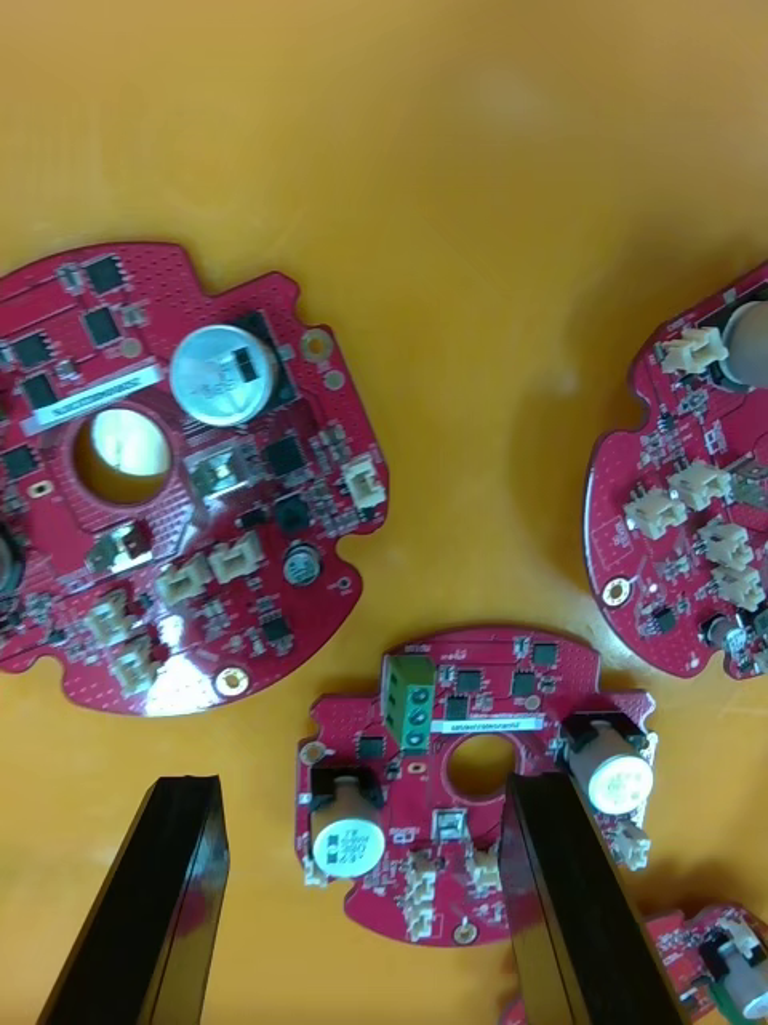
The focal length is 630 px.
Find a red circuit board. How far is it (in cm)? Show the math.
Location: (556, 678)
Edge pixels: (350, 916), (533, 630)
Apparent size = √((533 − 350)² + (916 − 630)²) = 340 px
Physical size ≈ 8.7 cm
Depth = focal length × physical size ÷ apparent size = 630 × 8.7 ÷ 340 = 16.1 cm
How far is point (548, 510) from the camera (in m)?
0.139
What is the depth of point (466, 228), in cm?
11.6
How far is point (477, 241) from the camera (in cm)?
11.7
